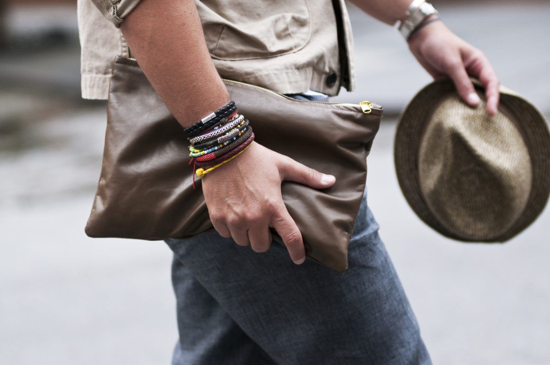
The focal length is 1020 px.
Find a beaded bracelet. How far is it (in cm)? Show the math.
Pixel: (220, 138)
Opposite edges: (191, 151), (248, 123)
Size in pixels = √((248 - 191)² + (151 - 123)²) = 64 px
Physical size ≈ 6.8 cm
Distance = focal length × physical size / size in pixels = 1020 × 6.8 / 64 = 108.4 cm
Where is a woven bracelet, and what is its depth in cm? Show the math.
Pixel: (226, 155)
Opposite edges: (199, 166), (253, 139)
Size in pixels = √((253 - 199)² + (166 - 139)²) = 60 px
Physical size ≈ 6.6 cm
Distance = focal length × physical size / size in pixels = 1020 × 6.6 / 60 = 112.2 cm
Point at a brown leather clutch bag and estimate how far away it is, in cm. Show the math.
Pixel: (167, 171)
Opposite edges: (102, 160), (365, 167)
Size in pixels = √((365 - 102)² + (167 - 160)²) = 263 px
Physical size ≈ 30.2 cm
Distance = focal length × physical size / size in pixels = 1020 × 30.2 / 263 = 117.1 cm
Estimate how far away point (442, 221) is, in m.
1.541
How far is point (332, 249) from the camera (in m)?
1.136
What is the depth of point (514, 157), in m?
1.487
